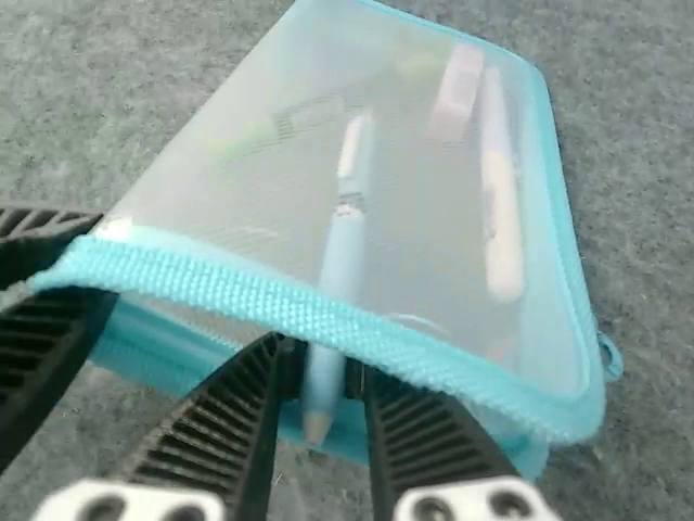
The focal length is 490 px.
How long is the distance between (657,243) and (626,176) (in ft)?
0.110

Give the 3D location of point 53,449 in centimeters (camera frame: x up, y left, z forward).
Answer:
(-6.8, 10.9, 17.5)

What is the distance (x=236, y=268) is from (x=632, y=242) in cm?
17.7

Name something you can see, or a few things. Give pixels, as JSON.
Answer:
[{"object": "pale pen", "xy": [344, 243]}]

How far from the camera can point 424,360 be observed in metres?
0.098

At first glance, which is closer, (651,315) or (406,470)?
(406,470)

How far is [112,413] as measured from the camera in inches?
7.09

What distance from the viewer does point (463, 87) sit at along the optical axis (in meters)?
0.221

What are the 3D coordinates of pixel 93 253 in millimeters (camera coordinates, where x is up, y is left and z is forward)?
(2, 57, 105)

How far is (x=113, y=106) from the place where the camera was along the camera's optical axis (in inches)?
8.95

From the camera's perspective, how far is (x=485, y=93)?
0.717ft

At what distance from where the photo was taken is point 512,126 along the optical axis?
0.681 ft

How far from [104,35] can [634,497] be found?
30.6 cm

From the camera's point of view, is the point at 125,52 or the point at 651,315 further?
the point at 125,52

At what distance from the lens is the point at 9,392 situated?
9.0 centimetres

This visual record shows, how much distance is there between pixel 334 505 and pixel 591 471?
0.093m

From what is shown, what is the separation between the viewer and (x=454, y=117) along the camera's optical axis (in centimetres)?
21.0

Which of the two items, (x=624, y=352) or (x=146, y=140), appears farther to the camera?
(x=146, y=140)
